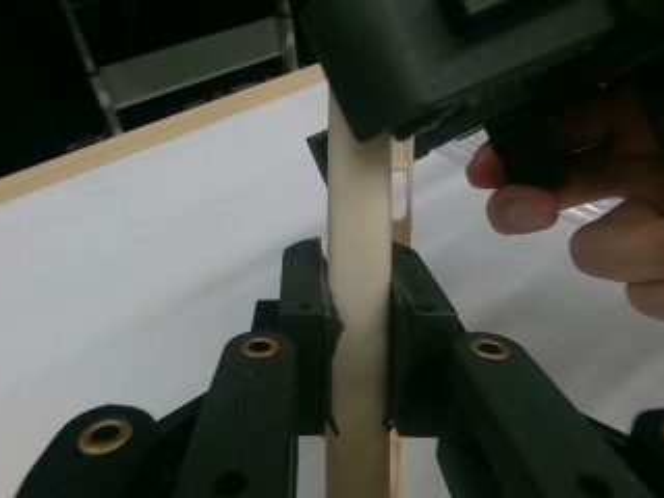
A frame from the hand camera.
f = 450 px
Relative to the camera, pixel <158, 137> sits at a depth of forty-two centimetres.
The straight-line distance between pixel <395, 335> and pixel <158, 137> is forty centimetres.
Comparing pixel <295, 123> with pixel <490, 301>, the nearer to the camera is pixel <490, 301>.
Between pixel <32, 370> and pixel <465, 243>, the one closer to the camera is pixel <32, 370>.
